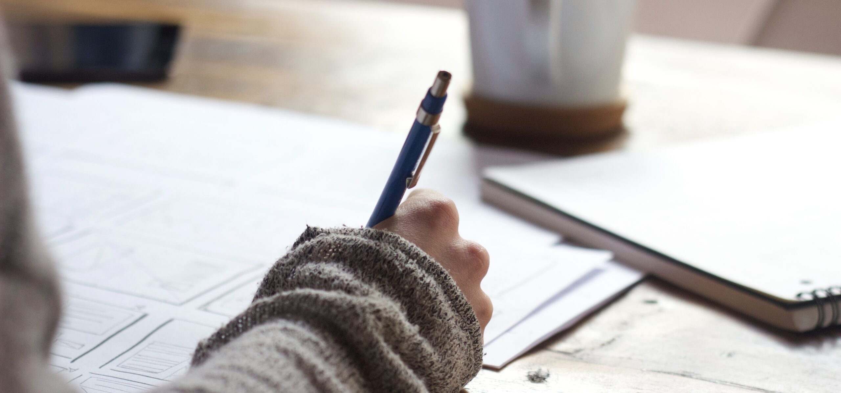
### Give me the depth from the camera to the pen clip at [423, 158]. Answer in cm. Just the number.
53.8

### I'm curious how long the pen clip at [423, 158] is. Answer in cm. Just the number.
3.6

